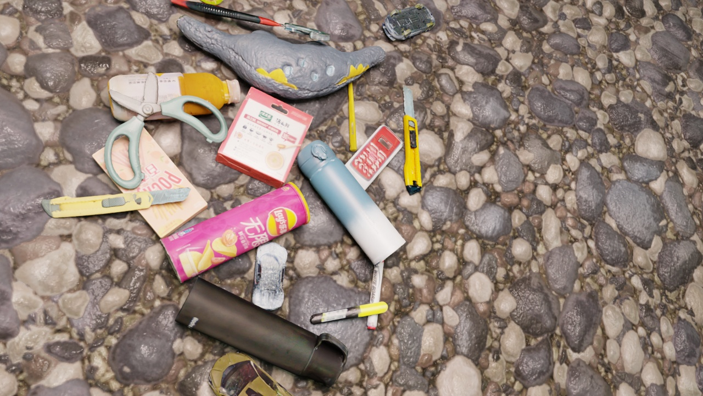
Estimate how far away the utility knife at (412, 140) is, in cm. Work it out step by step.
Edges: (406, 86), (413, 194)
True size parallel to the image plane ≈ 19.7 cm
Size in pixels = sqrt((413 - 406)^2 + (194 - 86)^2) = 108 px
Focal length ≈ 500 px
Distance from the camera = focal length * true size / size in pixels = 500 * 19.7 / 108 = 91.2 cm
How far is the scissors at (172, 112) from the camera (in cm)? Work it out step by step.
Edges: (107, 172), (220, 111)
True size parallel to the image plane ≈ 18.7 cm
Size in pixels = sqrt((220 - 107)^2 + (172 - 111)^2) = 128 px
Distance from the camera = focal length * true size / size in pixels = 500 * 18.7 / 128 = 73.0 cm
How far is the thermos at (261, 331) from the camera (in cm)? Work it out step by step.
Edges: (186, 299), (343, 368)
True size parallel to the image plane ≈ 24.5 cm
Size in pixels = sqrt((343 - 186)^2 + (368 - 299)^2) = 171 px
Distance from the camera = focal length * true size / size in pixels = 500 * 24.5 / 171 = 71.6 cm
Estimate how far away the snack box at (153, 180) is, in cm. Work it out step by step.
Edges: (116, 139), (185, 222)
True size parallel to the image plane ≈ 16.1 cm
Size in pixels = sqrt((185 - 116)^2 + (222 - 139)^2) = 108 px
Distance from the camera = focal length * true size / size in pixels = 500 * 16.1 / 108 = 74.5 cm
